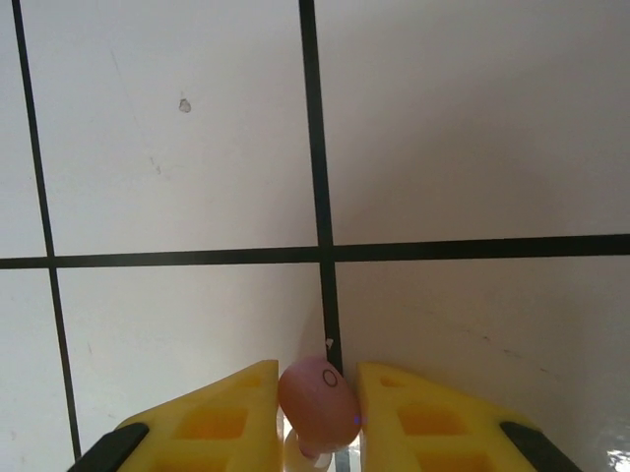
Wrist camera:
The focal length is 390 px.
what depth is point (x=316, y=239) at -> approximately 9.4 cm
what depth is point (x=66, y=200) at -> approximately 12.5 cm
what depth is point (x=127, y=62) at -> approximately 11.0 cm
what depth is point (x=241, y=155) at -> approximately 9.9 cm
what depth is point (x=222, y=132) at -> approximately 10.0 cm
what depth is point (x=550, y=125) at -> approximately 7.4 cm
